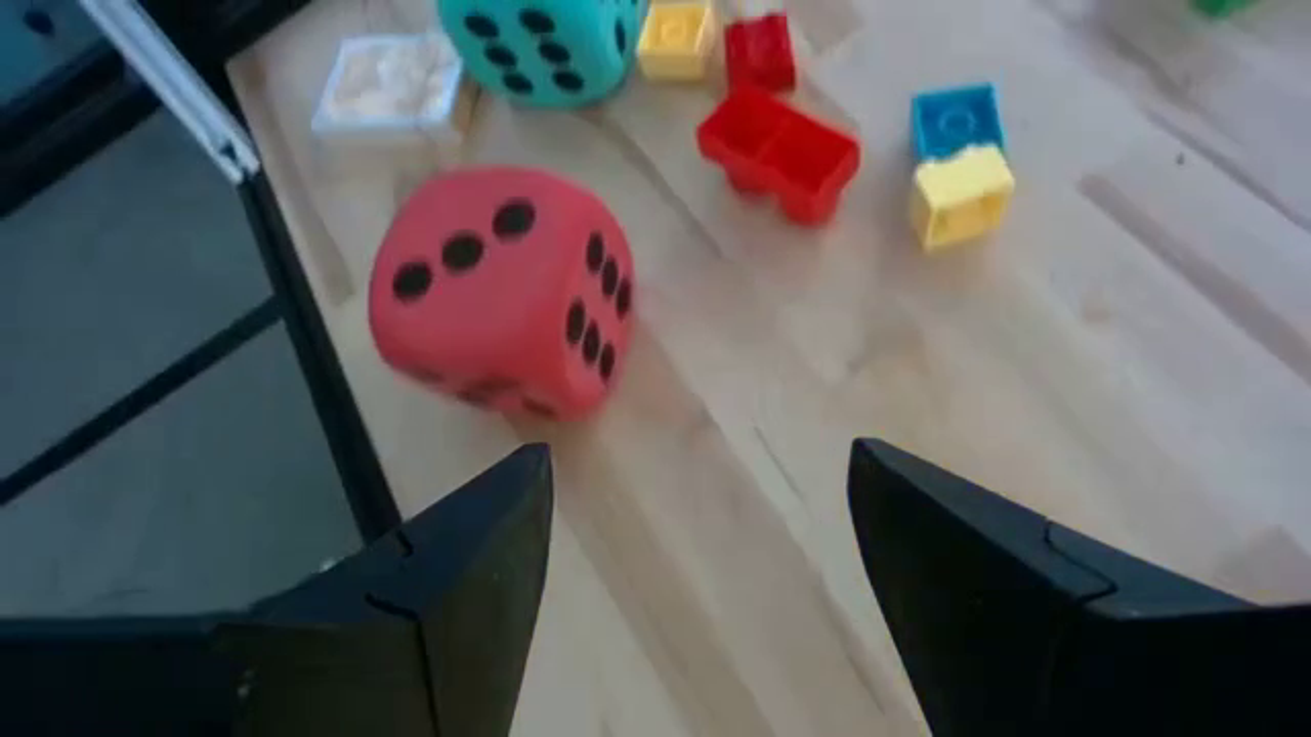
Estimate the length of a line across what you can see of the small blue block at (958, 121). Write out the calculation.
Real size ≈ 3.3 cm
Edge pixels: (913, 127), (998, 116)
Size in pixels = √((998 - 913)² + (127 - 116)²) = 86 px
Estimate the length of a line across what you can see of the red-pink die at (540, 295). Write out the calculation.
Real size ≈ 10.3 cm
Edge pixels: (378, 255), (631, 318)
Size in pixels = √((631 - 378)² + (318 - 255)²) = 261 px
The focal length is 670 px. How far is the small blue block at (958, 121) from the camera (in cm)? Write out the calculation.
Distance = focal length · real size / size in pixels = 670 · 3.3 / 86 = 25.7 cm
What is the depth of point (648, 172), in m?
0.330
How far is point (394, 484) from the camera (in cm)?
30.8
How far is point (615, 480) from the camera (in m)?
0.281
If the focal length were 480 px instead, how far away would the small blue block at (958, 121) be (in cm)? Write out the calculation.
Distance = focal length · real size / size in pixels = 480 · 3.3 / 86 = 18.4 cm
